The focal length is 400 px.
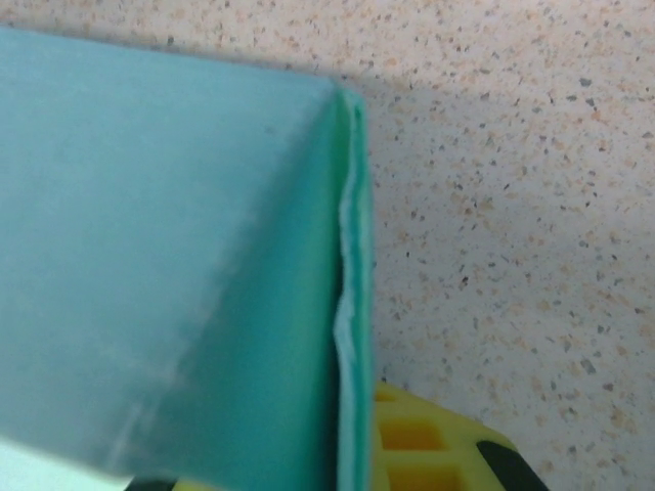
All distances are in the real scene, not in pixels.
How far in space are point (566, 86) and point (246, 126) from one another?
12.4 cm

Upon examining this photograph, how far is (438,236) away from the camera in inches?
5.45

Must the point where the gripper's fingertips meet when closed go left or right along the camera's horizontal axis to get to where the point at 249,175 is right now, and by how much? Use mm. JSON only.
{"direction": "left", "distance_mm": 30}

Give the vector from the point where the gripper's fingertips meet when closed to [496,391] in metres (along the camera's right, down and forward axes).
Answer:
(0.050, 0.009, 0.030)

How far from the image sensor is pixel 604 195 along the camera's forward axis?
5.45 inches

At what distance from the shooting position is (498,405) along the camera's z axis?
122 mm

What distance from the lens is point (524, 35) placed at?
160 millimetres

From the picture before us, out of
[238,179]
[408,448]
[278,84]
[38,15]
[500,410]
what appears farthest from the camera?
[38,15]

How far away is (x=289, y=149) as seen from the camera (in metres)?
0.147

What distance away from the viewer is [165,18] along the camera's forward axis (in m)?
0.176

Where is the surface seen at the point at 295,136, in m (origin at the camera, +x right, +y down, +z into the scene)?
(-0.013, -0.042, 0.150)

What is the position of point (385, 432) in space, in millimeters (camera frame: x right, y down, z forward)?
(10, 33, 71)

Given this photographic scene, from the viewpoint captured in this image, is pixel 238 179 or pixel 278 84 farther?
pixel 278 84

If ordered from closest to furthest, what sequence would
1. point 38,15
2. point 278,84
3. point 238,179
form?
point 238,179, point 278,84, point 38,15

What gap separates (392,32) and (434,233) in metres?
0.089

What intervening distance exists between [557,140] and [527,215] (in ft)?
0.107

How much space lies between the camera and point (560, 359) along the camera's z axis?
124 millimetres

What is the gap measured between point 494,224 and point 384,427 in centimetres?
9.2

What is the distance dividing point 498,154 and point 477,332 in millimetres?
65

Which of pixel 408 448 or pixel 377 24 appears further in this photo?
pixel 377 24

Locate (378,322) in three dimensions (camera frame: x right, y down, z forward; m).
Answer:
(0.016, 0.024, 0.132)

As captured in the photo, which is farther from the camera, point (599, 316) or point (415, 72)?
point (415, 72)

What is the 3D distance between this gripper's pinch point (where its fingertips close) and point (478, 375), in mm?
55

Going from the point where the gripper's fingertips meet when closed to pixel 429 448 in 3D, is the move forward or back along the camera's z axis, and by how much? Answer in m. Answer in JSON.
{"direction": "back", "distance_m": 0.025}

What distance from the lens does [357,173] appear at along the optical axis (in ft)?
0.486

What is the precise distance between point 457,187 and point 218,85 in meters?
0.105

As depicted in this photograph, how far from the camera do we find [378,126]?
15.3cm
